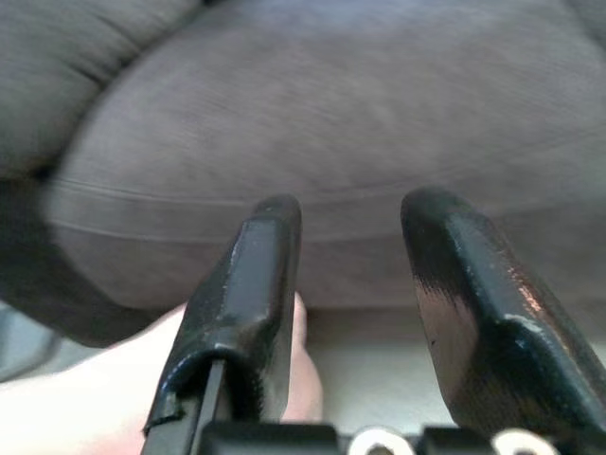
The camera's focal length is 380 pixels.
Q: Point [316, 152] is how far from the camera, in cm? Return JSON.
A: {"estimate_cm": 30.8}
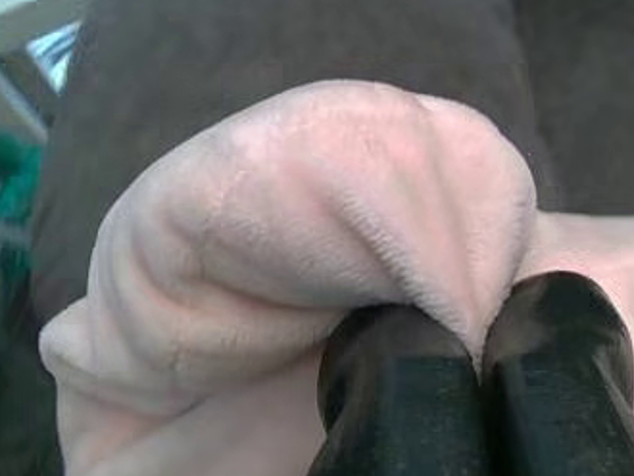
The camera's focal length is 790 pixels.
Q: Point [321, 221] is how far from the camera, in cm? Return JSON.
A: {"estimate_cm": 8.8}
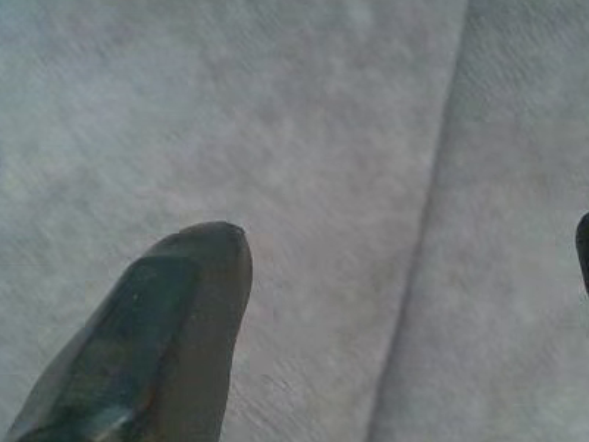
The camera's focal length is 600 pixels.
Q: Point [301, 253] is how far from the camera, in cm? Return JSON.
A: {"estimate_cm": 27.3}
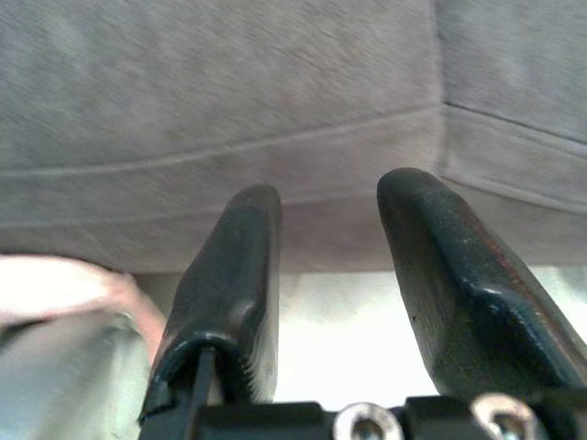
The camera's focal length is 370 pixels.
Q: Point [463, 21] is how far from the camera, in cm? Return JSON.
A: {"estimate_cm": 20.7}
